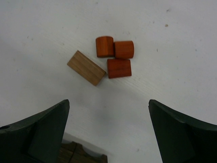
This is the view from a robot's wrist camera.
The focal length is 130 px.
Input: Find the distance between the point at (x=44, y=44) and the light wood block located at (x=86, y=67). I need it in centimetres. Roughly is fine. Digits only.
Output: 8
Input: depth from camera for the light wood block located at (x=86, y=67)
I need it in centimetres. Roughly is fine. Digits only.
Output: 21
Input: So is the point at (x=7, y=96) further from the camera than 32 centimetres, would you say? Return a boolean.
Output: False
